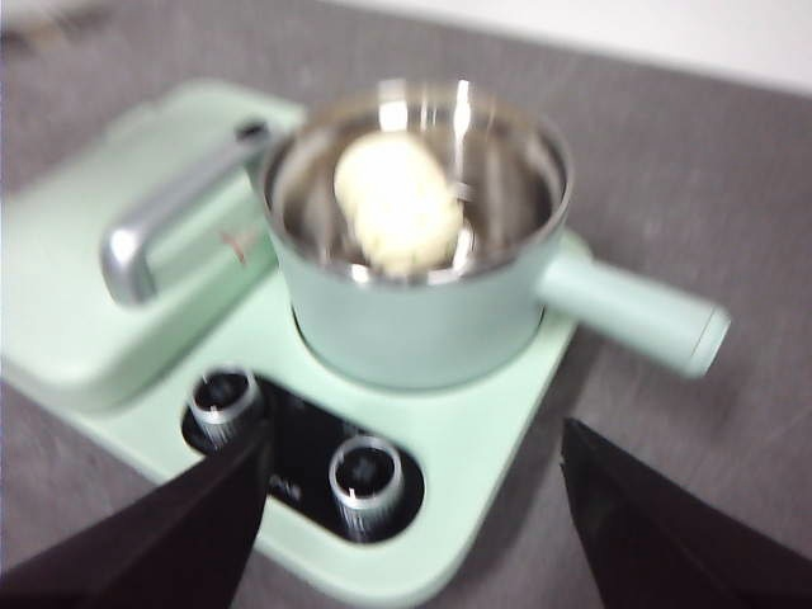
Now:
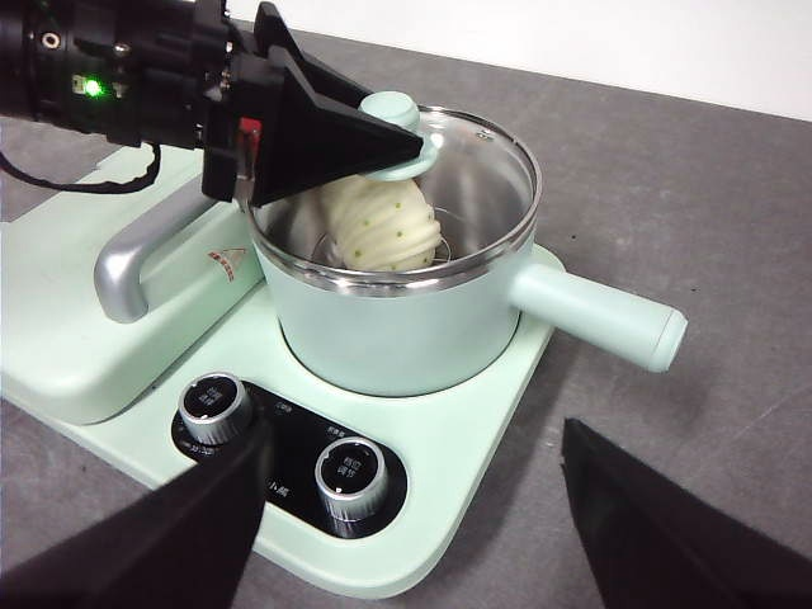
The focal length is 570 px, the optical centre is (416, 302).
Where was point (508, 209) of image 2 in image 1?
[536, 197]
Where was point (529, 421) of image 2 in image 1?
[550, 418]
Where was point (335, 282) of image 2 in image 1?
[352, 276]
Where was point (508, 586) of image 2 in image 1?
[525, 591]
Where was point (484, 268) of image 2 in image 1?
[510, 263]
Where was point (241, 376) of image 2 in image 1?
[252, 366]
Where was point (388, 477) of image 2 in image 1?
[405, 480]
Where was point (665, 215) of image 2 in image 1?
[696, 200]
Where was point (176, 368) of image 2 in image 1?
[186, 357]
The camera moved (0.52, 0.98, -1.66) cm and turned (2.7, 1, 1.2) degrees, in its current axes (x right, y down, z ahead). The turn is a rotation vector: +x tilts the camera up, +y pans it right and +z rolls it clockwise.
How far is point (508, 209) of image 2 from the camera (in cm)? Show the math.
In image 1: (536, 197)
Lens distortion: small
With the camera's turn undone = (536, 197) rotated by (-2.7, -1, -1.2) degrees = (523, 223)
Parallax in x = 523 - 508 = 15 px
Pixels from centre = 523 - 416 = 107 px
Depth = (focal length * move right - pixels from centre * move ahead) / parallax = (570 * 0.52 - 107 * (-1.66)) / 15 = (296.4 - (-177.62)) / 15 = 474.02 / 15 = 31.6 cm
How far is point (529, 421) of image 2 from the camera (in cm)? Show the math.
In image 1: (550, 418)
Lens distortion: small
With the camera's turn undone = (550, 418) rotated by (-2.7, -1, -1.2) degrees = (544, 443)
Parallax in y = 443 - 421 = 22 px
Pixels from centre = 443 - 302 = 141 px
Depth = (focal length * move down - pixels from centre * move ahead) / parallax = (570 * 0.98 - 141 * (-1.66)) / 22 = (558.6 - (-234.06)) / 22 = 792.66 / 22 = 36.0 cm
